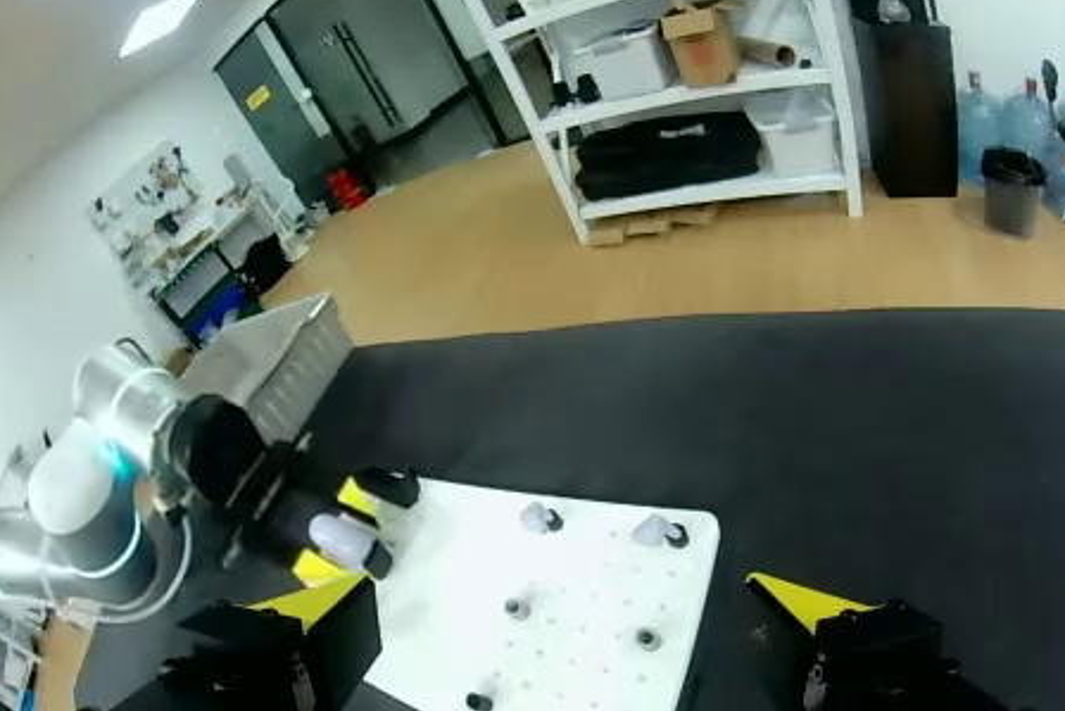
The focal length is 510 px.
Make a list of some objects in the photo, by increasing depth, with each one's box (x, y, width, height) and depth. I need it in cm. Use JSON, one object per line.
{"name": "white plastic basket", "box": [181, 295, 171, 147], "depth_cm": 48.4}
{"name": "white metal shelf", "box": [542, 62, 288, 74], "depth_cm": 133.4}
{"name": "white plastic bin", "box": [573, 21, 102, 79], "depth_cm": 140.6}
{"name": "white plastic bin", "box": [744, 90, 93, 86], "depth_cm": 145.4}
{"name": "white metal shelf", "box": [580, 169, 266, 52], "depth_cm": 166.6}
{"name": "black bag", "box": [578, 112, 183, 88], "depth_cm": 179.1}
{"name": "black bag", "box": [238, 235, 52, 62], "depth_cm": 376.4}

